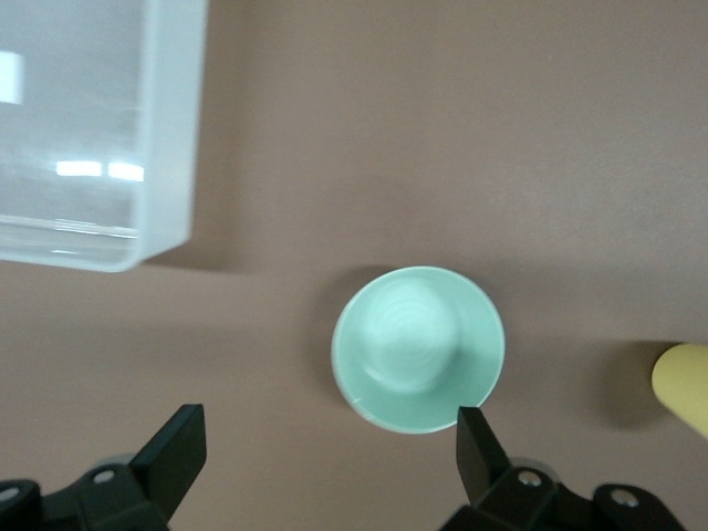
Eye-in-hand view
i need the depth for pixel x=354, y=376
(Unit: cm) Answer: Depth: 32.1 cm.
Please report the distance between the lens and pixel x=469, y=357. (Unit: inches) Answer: I'd estimate 13.0 in.
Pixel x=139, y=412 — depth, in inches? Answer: I'd say 13.4 in.
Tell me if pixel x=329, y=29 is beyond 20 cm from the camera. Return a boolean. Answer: True
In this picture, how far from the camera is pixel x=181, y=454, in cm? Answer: 13.1 cm.
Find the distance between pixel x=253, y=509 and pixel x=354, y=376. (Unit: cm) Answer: Estimated: 14.9 cm.
